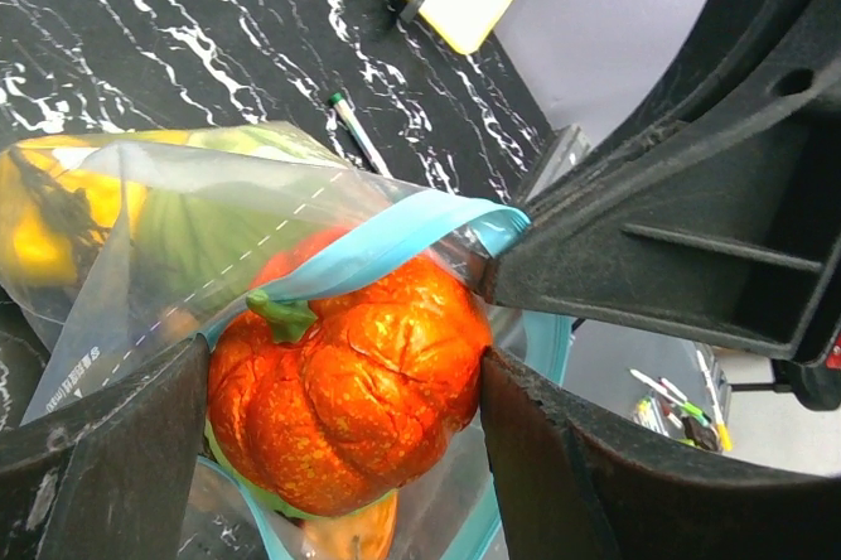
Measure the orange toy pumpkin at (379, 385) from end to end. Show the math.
Real size ≈ 6.8 cm
Edges: (210, 422), (478, 364)
Size in the image = √((478 − 210)² + (422 − 364)²) = 274 px
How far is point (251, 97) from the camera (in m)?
0.429
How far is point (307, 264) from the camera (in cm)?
12.7
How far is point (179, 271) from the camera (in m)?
0.165
